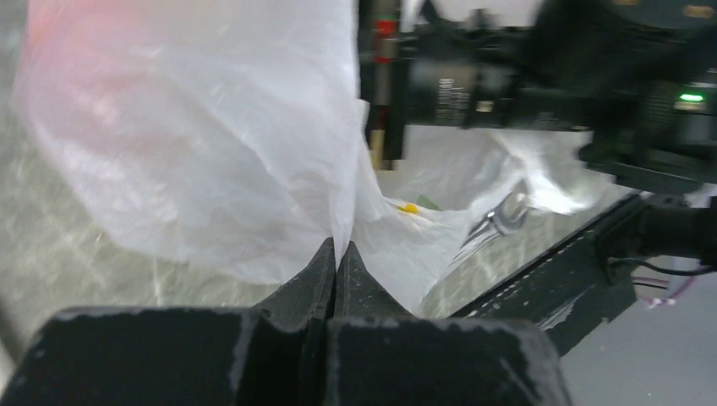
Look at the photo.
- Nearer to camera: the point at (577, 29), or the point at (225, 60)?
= point at (577, 29)
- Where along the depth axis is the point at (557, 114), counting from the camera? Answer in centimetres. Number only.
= 19.6
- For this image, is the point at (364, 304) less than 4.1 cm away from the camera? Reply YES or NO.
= NO
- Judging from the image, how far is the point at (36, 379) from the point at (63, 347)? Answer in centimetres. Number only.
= 0.3
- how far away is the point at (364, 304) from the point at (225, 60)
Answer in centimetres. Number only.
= 19.9
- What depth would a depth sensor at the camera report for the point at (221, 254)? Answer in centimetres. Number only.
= 27.2
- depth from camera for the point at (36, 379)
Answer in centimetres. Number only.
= 3.0
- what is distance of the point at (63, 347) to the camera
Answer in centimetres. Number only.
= 3.2
